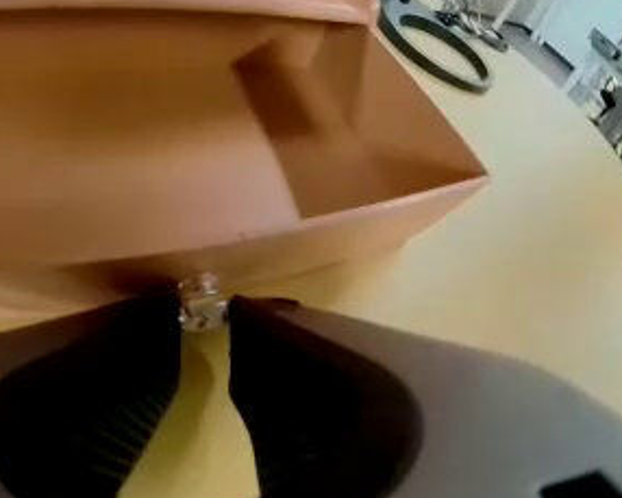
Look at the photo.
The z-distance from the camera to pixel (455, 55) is 35.5 cm.
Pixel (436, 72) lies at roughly 29.5 cm from the camera.
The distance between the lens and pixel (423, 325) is 17.1 cm.
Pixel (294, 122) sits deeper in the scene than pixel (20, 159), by 7.7 cm.
